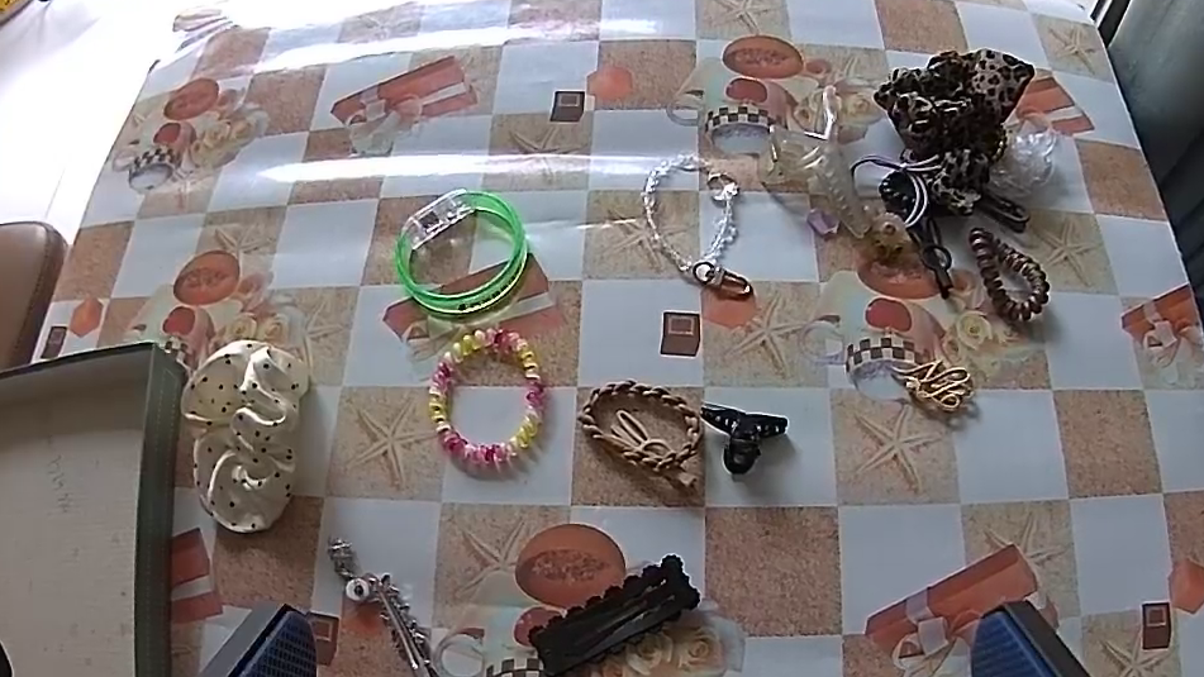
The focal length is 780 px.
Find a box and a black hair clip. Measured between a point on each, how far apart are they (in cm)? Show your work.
Box: at (52, 465), depth ≈ 38.8 cm
Black hair clip: at (650, 596), depth ≈ 35.5 cm
Offset across the image ≈ 37.9 cm
Depth offset = 38.8 - 35.5 = 3.3 cm
Total distance = √(offset across the image² + depth offset²) = √(37.9² + 3.3²) = 38.0 cm
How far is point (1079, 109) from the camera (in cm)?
47.0
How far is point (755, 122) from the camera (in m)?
0.467
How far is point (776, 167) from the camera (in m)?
0.433
